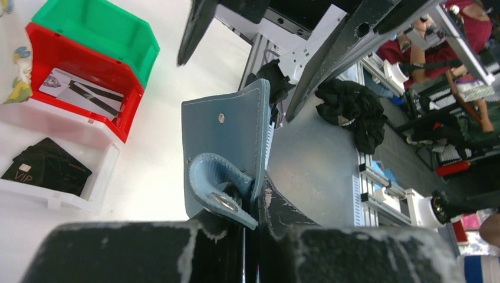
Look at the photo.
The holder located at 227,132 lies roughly 34 mm from the fingertips.
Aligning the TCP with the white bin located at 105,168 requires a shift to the left.
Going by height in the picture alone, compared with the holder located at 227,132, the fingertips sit lower.
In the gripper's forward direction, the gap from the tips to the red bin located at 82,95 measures 267 mm.
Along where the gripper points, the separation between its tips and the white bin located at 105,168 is 137 mm.
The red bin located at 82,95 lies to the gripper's left.
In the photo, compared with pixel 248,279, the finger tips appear higher.
